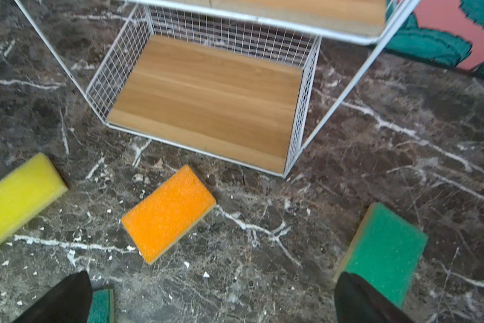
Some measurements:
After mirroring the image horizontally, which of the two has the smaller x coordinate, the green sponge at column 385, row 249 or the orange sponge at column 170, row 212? the green sponge
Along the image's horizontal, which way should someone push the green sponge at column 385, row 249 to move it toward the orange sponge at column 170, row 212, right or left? left
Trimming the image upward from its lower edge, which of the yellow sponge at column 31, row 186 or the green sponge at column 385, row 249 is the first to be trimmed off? the green sponge
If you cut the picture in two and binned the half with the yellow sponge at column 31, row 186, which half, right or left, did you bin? left
